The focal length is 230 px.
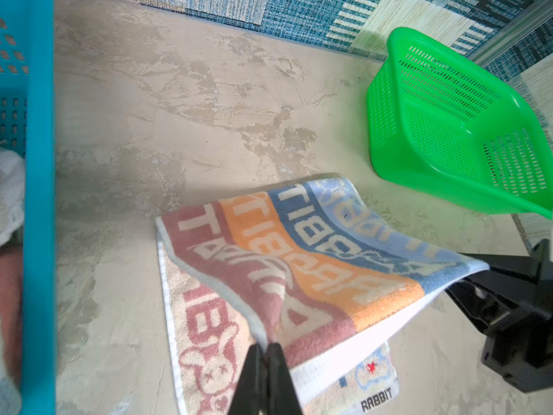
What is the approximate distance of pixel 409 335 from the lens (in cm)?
33.9

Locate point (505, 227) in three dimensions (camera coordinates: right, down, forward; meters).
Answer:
(0.479, 0.038, 0.513)

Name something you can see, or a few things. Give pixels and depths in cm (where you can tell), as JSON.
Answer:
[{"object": "holey blue basket", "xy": [38, 180], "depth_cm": 13.3}, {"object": "fluffy lettered towel", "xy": [305, 258]}]

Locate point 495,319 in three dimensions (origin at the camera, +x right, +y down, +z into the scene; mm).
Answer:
(184, 88, 207)

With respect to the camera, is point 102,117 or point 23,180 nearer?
point 23,180

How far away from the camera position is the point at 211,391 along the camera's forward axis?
0.749 ft

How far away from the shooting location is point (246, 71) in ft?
1.19

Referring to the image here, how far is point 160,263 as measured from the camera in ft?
0.79

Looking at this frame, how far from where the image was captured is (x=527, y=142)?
0.48 metres

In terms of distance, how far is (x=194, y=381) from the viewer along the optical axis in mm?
225

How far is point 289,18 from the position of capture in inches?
16.62

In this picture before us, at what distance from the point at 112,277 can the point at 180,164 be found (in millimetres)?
134

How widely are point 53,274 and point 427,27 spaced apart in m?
0.71

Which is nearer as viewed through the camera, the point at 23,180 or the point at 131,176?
the point at 23,180

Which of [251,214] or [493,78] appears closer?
[251,214]

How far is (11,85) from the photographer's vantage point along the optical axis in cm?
22.2

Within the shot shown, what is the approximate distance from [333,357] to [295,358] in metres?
0.02

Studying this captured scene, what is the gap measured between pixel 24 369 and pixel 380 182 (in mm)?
437
